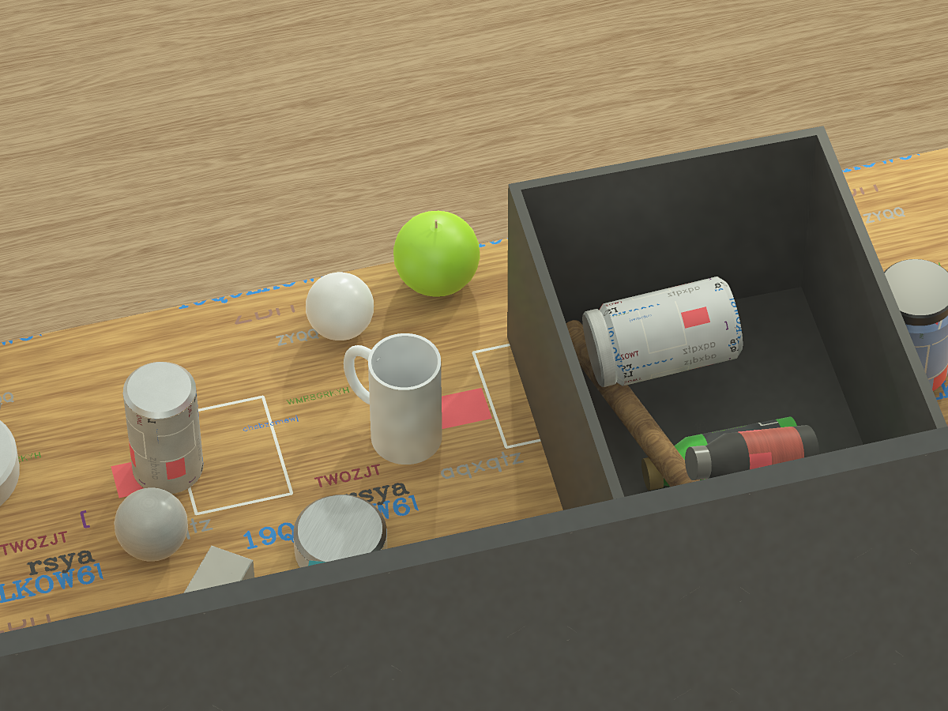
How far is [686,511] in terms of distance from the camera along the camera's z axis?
2.730 m

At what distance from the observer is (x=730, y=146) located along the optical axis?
3.416 m

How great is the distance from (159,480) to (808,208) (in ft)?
2.166

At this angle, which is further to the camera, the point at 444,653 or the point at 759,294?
the point at 759,294

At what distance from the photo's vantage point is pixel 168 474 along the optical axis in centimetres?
341.2

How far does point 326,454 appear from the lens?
347.0 centimetres

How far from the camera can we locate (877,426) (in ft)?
11.181

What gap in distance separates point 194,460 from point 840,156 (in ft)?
4.639

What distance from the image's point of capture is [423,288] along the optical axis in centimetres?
355.4

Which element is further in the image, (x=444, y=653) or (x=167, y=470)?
(x=167, y=470)

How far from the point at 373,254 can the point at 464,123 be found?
24.1 centimetres

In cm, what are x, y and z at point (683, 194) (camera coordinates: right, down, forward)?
(19.4, -14.9, 344.4)

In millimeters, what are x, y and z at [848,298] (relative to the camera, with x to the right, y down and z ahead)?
(345, -53, 3422)

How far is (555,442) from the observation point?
3398 mm

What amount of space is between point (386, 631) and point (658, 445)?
0.695m

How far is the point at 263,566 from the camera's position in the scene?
3.389 m

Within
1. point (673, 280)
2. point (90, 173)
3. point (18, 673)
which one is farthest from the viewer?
point (90, 173)

